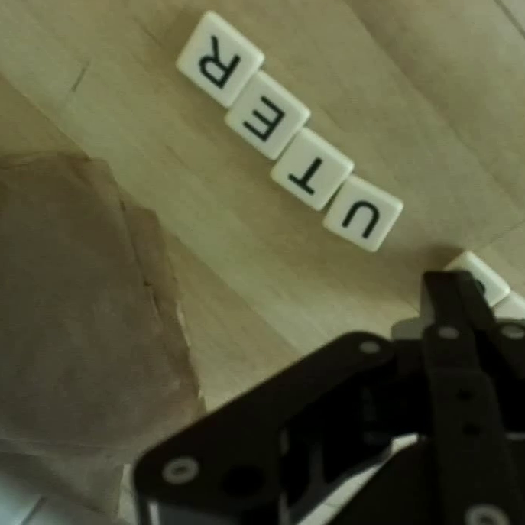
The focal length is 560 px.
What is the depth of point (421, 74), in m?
0.146
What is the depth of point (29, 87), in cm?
17.2
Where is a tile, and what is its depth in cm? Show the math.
Position in the image: (221, 59)
Edge pixels: (190, 37), (247, 81)
Size in the image = √((247 - 190)² + (81 - 37)²) = 72 px
Physical size ≈ 1.9 cm
Distance from the camera = focal length × physical size / size in the image = 560 × 1.9 / 72 = 14.8 cm
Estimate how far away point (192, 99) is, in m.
0.163
